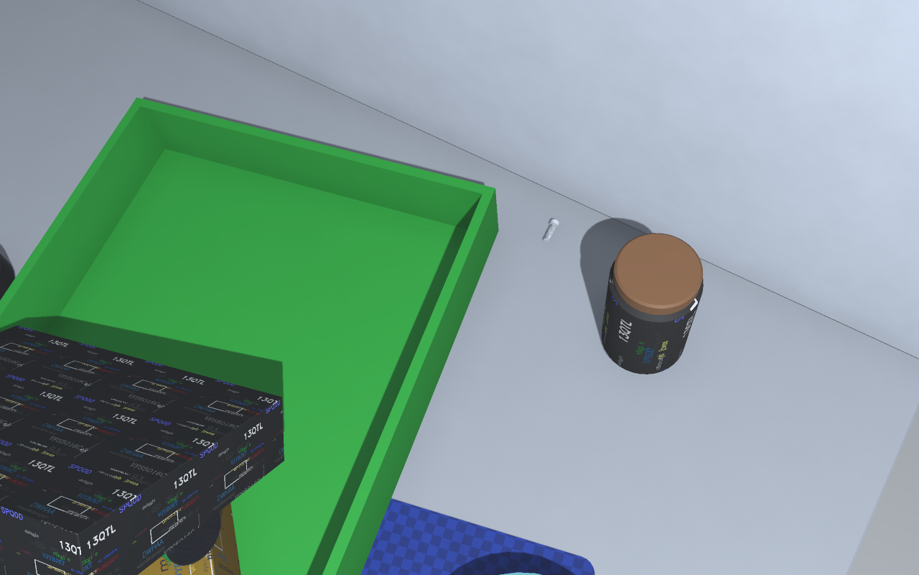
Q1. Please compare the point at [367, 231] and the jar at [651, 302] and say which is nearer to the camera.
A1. Pretty sure it's the jar at [651, 302].

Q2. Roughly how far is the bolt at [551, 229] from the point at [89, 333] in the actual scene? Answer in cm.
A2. Close to 47.3 cm.

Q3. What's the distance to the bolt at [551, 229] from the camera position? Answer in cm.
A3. Roughly 90.2 cm.

